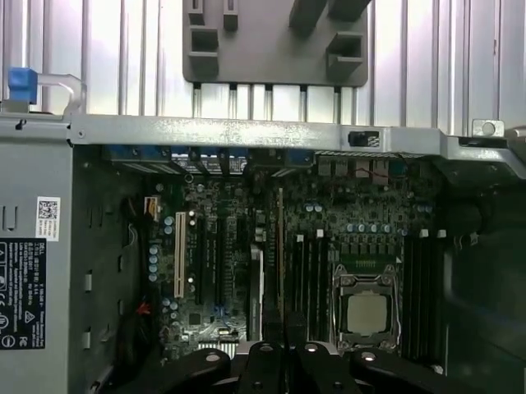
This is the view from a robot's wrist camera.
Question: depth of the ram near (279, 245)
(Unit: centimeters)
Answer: 34.2

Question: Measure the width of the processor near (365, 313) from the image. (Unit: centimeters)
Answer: 4.5

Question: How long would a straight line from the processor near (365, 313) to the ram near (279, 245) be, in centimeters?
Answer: 11.7

